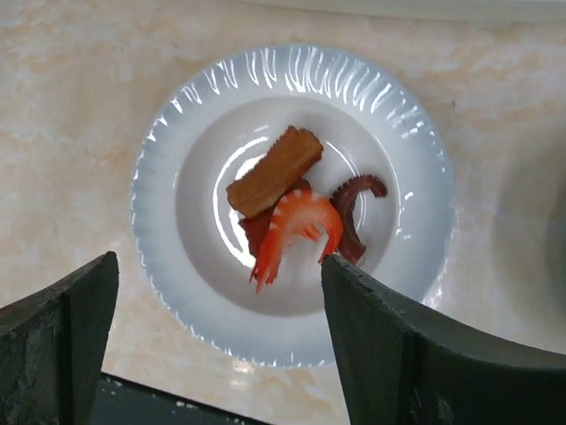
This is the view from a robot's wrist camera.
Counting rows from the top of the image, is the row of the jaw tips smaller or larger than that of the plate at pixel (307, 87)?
The row number is larger for the jaw tips.
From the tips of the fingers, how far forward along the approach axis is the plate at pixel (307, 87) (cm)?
Along where the gripper points, the separation between its tips and the plate at pixel (307, 87) is 15.3 cm.
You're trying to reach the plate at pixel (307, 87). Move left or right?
To line up with the plate at pixel (307, 87), the gripper must shift right.
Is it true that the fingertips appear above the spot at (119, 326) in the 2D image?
Yes.
